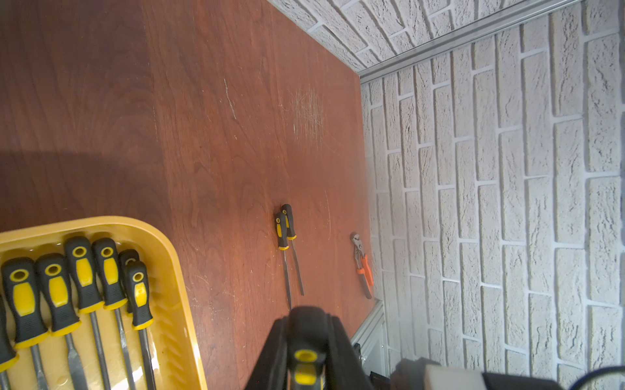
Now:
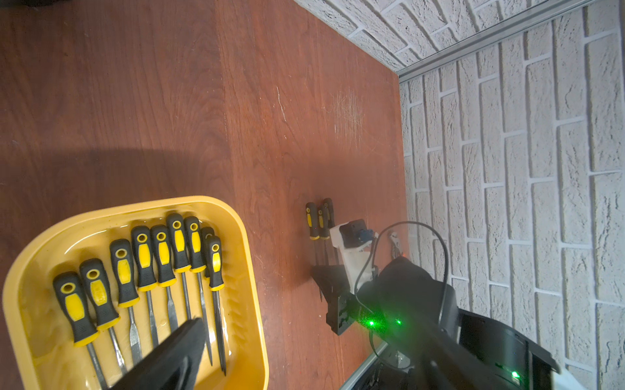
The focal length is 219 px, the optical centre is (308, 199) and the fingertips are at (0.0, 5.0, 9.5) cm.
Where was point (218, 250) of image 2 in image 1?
[142, 279]
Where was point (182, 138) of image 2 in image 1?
[90, 137]
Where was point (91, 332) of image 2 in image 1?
out of view
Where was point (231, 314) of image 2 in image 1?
[166, 352]
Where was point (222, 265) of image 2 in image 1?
[149, 296]
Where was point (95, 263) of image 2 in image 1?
out of view
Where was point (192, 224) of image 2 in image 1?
[105, 249]
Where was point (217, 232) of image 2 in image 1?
[143, 256]
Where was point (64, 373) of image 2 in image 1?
out of view
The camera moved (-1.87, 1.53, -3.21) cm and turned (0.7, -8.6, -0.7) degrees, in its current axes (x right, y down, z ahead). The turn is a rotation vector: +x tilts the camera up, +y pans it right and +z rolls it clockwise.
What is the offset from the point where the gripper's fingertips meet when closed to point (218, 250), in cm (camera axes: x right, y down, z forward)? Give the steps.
Same point in image 1: (142, 279)
Lens distortion: small
With the camera's turn undone = (142, 279) rotated by (-0.7, 8.6, 0.7) degrees = (187, 273)
Shift in x = 187 - 218 = -31 px
Pixels from centre = 187 - 308 = -121 px
Depth = (focal length * move right - pixels from centre * move ahead) / shift = (219 * (-1.87) - (-121) * (-3.21)) / (-31) = (-409.53 - 388.41) / (-31) = -797.94 / (-31) = 25.7 cm
Right of the camera: about -10.6 cm
Down from the camera: about 5.6 cm
Offset = (right, down, depth) - fingertips = (-10.6, 5.6, 25.7) - (0.0, 5.0, 9.5) = (-10.6, 0.6, 16.2) cm
Between the fingers? no
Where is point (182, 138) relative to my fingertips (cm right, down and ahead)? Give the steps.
Same point in image 1: (90, 137)
Lens distortion: small
With the camera's turn undone = (90, 137) rotated by (-0.7, 8.6, 0.7) degrees = (148, 145)
Shift in x = 148 - 182 = -34 px
Pixels from centre = 148 - 308 = -160 px
Depth = (focal length * move right - pixels from centre * move ahead) / shift = (219 * (-1.87) - (-160) * (-3.21)) / (-34) = (-409.53 - 513.6) / (-34) = -923.13 / (-34) = 27.2 cm
Right of the camera: about -15.6 cm
Down from the camera: about -7.1 cm
Offset = (right, down, depth) - fingertips = (-15.6, -7.1, 27.2) - (0.0, 5.0, 9.5) = (-15.6, -12.1, 17.7) cm
Between the fingers? no
